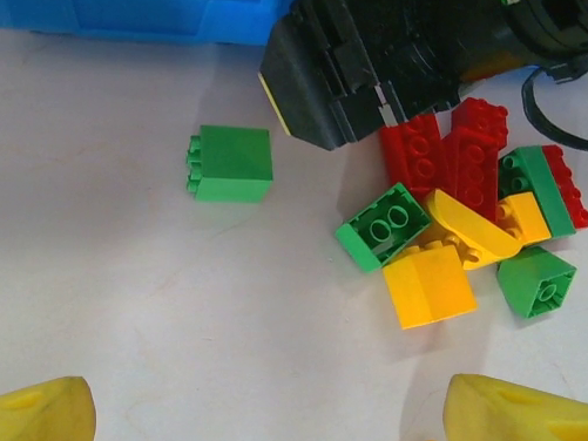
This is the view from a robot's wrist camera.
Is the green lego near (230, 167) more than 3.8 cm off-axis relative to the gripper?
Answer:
no
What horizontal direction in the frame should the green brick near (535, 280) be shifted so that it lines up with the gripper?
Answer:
left
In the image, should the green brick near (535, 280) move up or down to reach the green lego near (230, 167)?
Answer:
up
